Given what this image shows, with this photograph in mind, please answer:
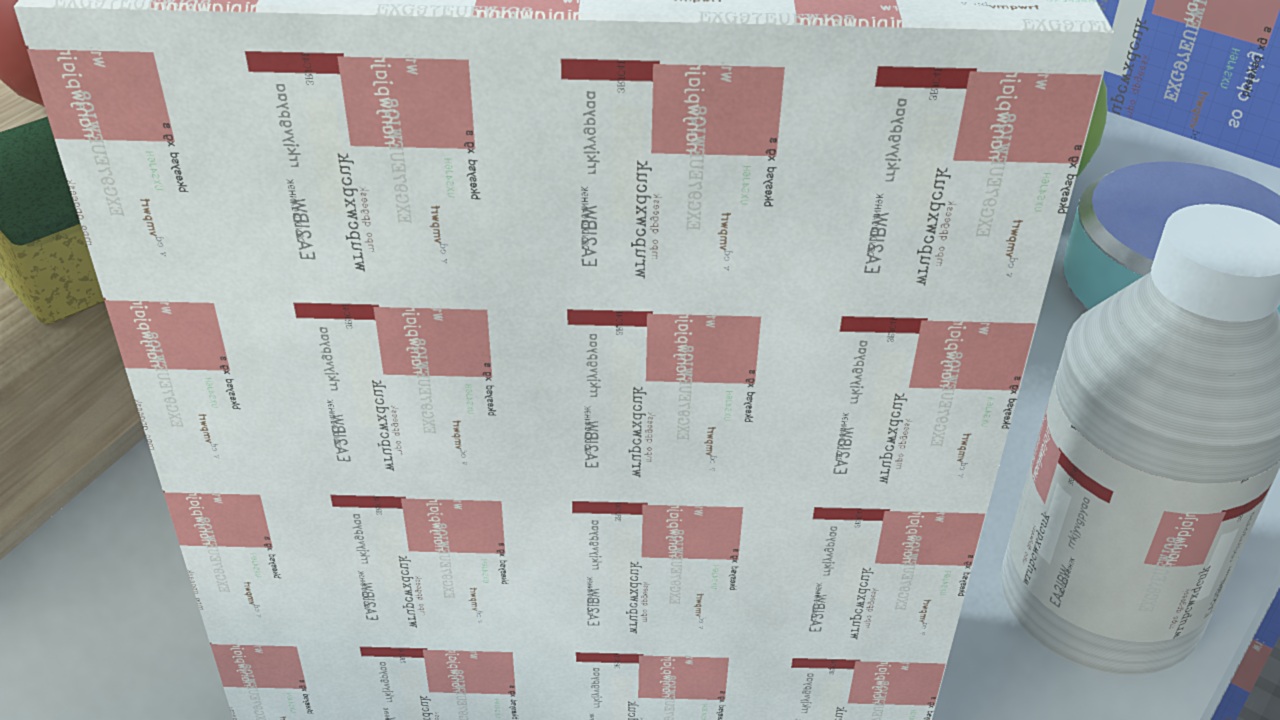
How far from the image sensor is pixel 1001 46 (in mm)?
208

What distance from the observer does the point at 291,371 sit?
25.5 cm

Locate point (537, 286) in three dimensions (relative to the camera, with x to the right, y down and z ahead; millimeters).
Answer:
(-19, -13, 240)

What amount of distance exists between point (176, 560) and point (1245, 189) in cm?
40.4

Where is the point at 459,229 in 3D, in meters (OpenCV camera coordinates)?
(-0.032, -0.023, 0.232)

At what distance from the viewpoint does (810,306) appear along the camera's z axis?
0.242m

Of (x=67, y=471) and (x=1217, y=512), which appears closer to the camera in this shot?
(x=1217, y=512)

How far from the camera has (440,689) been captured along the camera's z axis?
31.9 centimetres

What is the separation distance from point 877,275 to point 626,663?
12.3 centimetres

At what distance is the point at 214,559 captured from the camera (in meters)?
0.290

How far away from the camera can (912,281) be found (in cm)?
23.8

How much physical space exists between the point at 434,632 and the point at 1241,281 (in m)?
0.202

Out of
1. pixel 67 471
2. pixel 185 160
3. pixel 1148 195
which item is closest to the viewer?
pixel 185 160

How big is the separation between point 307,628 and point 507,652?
0.046 metres

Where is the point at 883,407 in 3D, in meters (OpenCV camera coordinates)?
(0.047, 0.009, 0.257)

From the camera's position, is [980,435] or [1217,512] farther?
[1217,512]

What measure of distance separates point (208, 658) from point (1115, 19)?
0.789 metres

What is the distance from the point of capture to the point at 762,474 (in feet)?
0.885

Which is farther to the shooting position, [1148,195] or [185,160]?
[1148,195]

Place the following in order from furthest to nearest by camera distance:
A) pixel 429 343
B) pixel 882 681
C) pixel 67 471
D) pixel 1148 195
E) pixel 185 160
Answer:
pixel 1148 195
pixel 67 471
pixel 882 681
pixel 429 343
pixel 185 160

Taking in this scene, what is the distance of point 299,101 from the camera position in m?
0.217

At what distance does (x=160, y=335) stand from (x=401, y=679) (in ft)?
0.362

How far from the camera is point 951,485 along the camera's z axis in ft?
0.888
